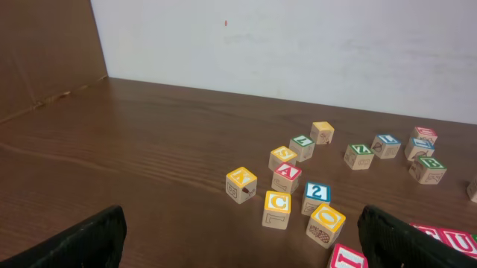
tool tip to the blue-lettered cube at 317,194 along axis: 6 inches
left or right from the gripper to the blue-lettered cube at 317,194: right
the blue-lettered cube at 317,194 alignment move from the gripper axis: right by 4 inches / down by 5 inches
